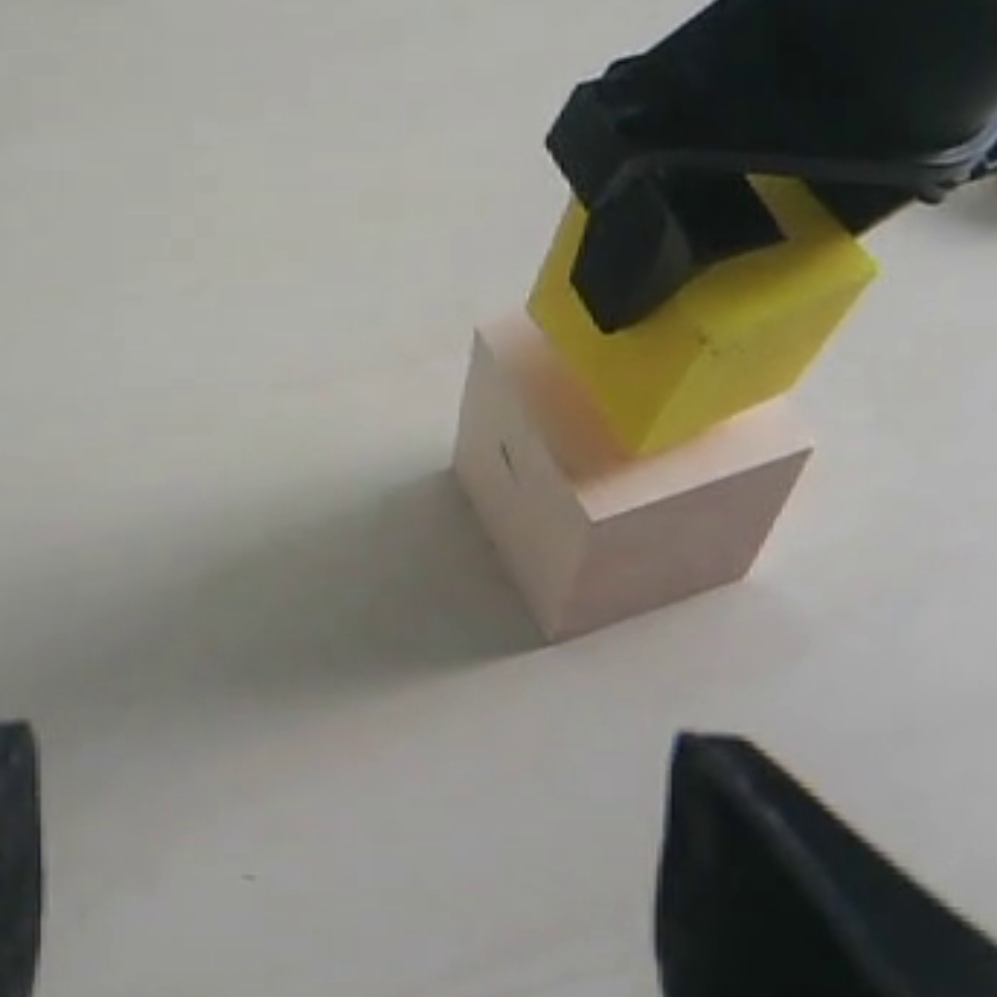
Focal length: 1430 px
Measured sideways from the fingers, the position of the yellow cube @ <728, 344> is 9.8 centimeters to the right.
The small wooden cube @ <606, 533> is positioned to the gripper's right.
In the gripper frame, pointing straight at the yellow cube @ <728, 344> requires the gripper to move down.
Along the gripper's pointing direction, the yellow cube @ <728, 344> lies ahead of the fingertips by 26.2 centimeters.
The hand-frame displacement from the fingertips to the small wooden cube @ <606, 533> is 7.5 centimeters to the right, 10.0 centimeters down and 29.0 centimeters forward.
